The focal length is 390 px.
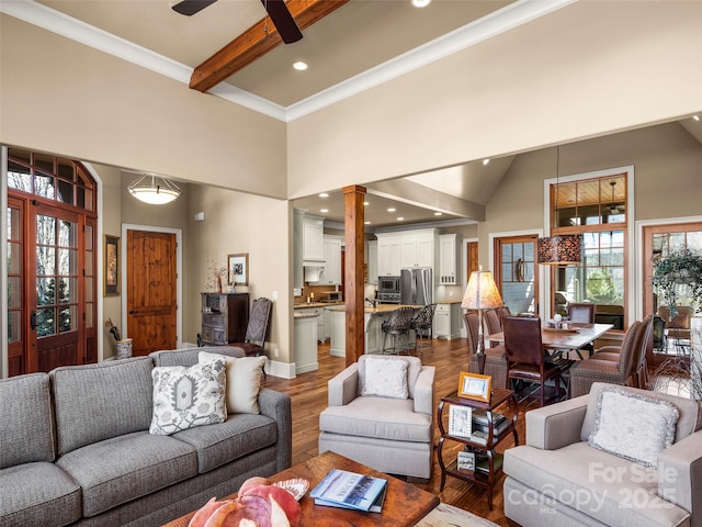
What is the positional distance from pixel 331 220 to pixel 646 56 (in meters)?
6.81

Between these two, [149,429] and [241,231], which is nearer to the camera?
[149,429]

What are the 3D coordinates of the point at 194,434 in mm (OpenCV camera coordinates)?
(-923, 1007, 2283)

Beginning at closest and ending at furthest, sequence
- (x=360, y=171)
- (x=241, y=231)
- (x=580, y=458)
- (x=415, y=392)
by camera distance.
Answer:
(x=580, y=458) → (x=415, y=392) → (x=360, y=171) → (x=241, y=231)

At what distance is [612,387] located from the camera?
225 cm

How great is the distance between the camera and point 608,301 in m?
6.33

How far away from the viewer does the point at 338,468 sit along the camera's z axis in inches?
75.5

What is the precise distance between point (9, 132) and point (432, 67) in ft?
11.9

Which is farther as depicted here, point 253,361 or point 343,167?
point 343,167

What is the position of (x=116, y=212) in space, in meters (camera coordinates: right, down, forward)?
(-3.73, -0.81, 6.16)

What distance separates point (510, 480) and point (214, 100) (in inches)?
176

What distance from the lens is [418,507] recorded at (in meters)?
1.59

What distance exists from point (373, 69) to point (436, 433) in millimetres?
3620

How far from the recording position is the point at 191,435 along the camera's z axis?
2.27 metres

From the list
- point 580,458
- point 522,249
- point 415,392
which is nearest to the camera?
point 580,458

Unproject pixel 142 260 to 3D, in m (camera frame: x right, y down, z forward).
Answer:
(-3.62, -0.05, 6.71)

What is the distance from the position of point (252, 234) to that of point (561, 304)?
5.40 metres

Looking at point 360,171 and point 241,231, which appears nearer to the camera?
point 360,171

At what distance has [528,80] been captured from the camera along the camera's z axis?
3.12 meters

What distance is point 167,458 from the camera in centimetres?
204

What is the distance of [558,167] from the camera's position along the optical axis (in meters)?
6.77

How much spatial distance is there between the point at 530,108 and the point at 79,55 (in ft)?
12.6

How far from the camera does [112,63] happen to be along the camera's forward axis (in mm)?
3555
